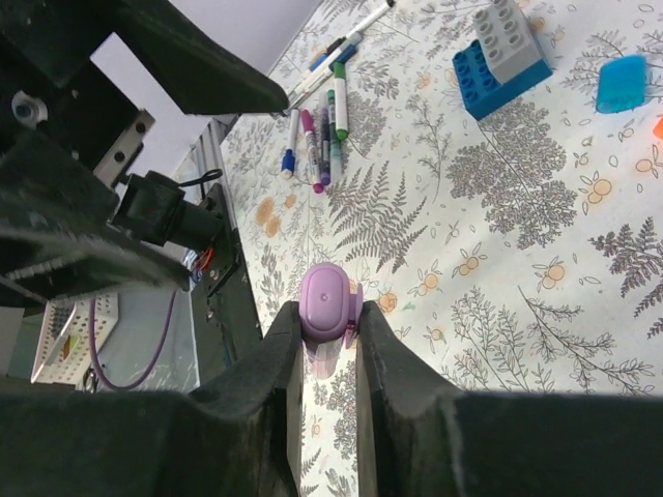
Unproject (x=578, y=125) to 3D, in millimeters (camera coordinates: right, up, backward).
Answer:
(168, 83, -302)

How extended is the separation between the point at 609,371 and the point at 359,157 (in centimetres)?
30.8

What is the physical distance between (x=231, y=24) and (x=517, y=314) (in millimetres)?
698

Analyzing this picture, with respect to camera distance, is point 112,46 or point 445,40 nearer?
point 445,40

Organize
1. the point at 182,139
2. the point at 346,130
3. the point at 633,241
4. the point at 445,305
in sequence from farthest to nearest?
1. the point at 182,139
2. the point at 346,130
3. the point at 445,305
4. the point at 633,241

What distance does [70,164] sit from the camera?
7.97 inches

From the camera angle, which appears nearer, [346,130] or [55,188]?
[55,188]

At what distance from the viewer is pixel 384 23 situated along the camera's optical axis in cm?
52.7

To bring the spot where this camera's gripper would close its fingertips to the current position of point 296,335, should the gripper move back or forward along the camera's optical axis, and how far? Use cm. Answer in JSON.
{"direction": "back", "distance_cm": 4.2}

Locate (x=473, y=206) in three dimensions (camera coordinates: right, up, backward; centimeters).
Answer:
(10.9, 3.2, -34.4)

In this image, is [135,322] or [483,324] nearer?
[483,324]

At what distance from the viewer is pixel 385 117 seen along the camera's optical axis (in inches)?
18.27

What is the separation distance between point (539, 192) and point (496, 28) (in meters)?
0.13

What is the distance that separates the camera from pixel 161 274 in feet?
0.53

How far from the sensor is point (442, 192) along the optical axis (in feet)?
1.22

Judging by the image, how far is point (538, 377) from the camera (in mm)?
266

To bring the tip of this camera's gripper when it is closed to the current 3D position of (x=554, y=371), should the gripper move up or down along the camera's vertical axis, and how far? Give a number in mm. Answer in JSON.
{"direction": "down", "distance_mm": 52}

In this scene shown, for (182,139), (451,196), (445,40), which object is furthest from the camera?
(182,139)

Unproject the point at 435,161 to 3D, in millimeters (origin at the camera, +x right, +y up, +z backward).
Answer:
(91, 76, -391)

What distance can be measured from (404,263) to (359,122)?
19.5 centimetres

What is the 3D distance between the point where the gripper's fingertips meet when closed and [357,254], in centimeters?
27.4

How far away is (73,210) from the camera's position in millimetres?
205

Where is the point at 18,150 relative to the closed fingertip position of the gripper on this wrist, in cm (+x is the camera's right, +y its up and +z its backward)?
(-13.0, 6.1, -3.6)

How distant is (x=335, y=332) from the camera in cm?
12.3

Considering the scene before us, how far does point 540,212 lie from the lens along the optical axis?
30.1cm

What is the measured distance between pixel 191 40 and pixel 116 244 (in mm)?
95

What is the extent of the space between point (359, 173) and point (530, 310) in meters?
0.24
